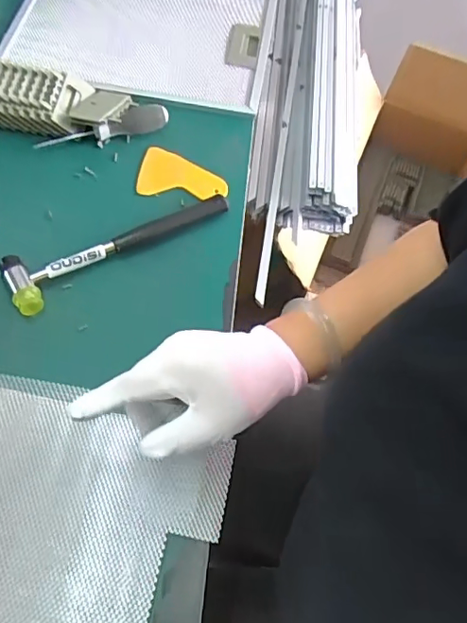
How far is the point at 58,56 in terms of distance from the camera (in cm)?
95.1

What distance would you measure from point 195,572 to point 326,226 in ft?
1.83

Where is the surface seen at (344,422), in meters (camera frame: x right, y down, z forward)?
(0.066, 0.066, 0.324)

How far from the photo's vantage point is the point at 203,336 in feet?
1.39

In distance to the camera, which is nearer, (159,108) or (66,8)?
(159,108)

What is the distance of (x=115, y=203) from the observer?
59.8 centimetres

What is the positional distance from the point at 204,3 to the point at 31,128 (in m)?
0.37

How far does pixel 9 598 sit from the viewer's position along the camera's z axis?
0.38 m

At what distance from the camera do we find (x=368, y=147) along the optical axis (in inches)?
49.97

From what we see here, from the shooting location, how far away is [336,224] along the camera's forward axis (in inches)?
32.73

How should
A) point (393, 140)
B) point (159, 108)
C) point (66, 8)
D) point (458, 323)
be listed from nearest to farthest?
point (458, 323), point (159, 108), point (66, 8), point (393, 140)

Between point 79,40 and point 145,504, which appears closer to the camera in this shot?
point 145,504

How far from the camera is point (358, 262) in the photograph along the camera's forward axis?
4.310ft

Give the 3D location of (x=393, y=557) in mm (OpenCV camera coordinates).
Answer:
(75, 115, 256)

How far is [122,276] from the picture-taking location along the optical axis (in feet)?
1.85

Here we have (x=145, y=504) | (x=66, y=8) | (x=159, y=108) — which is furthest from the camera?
(x=66, y=8)

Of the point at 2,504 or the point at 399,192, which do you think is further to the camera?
the point at 399,192

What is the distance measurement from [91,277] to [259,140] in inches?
18.76

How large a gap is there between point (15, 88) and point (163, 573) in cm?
53.5

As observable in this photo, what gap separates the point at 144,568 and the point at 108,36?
0.83 metres

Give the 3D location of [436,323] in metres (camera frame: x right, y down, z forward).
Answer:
(0.105, 0.006, 0.288)

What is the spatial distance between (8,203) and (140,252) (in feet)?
0.51

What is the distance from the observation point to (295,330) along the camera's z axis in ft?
1.40
